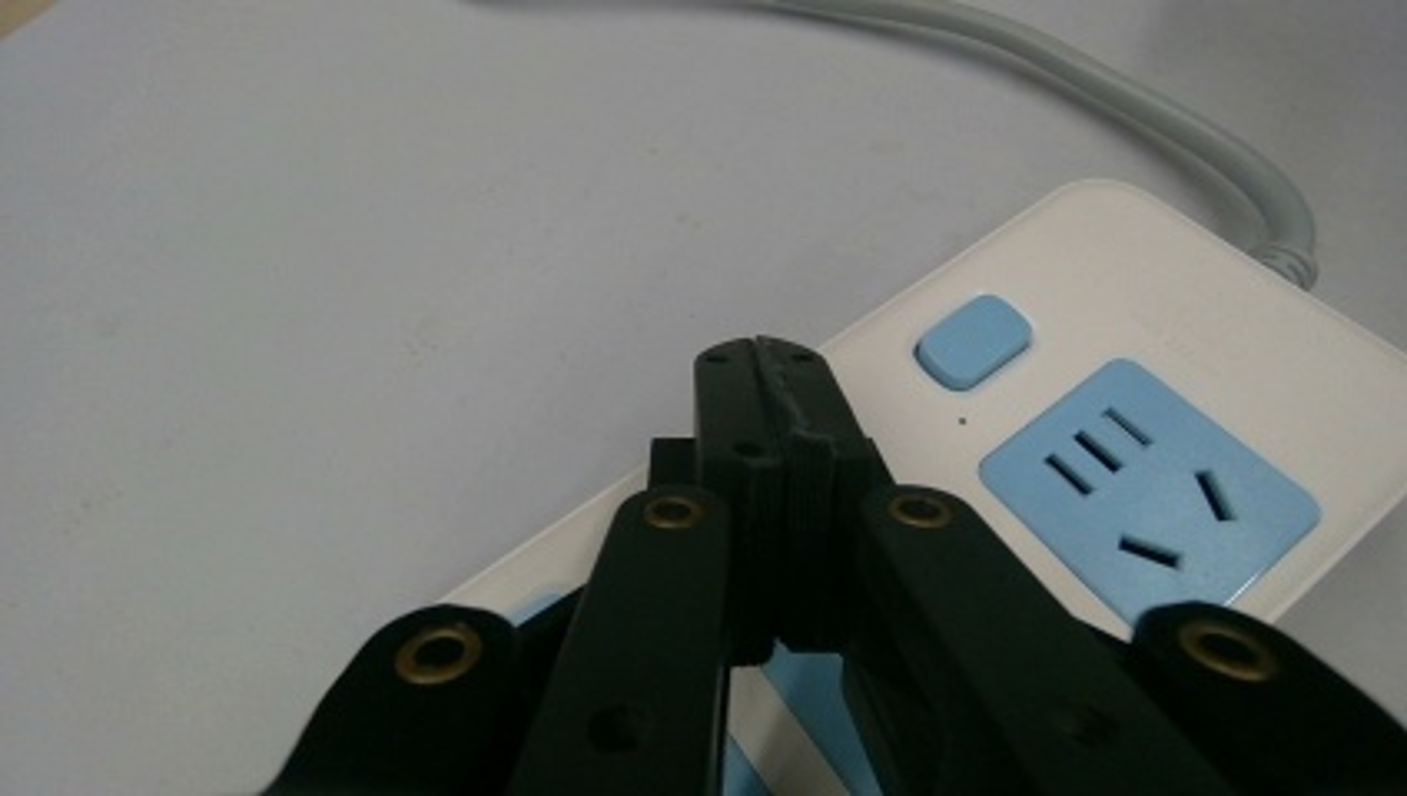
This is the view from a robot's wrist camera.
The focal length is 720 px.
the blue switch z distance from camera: 0.11 m.
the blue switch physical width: 0.01 m.
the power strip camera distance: 0.11 m.
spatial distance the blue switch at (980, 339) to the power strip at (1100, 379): 0.02 m.
